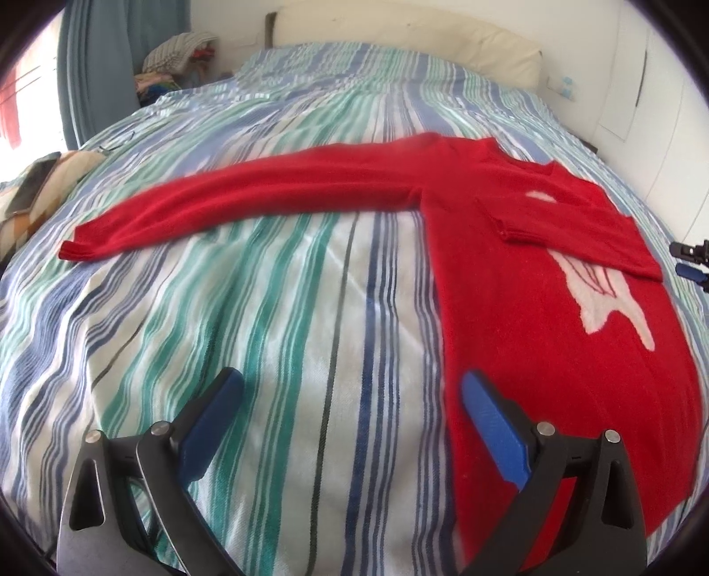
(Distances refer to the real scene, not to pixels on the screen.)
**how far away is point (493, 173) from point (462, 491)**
Around 28.9 centimetres

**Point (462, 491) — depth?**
Around 7.8 centimetres

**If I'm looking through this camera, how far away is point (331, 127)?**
Around 31.6 centimetres

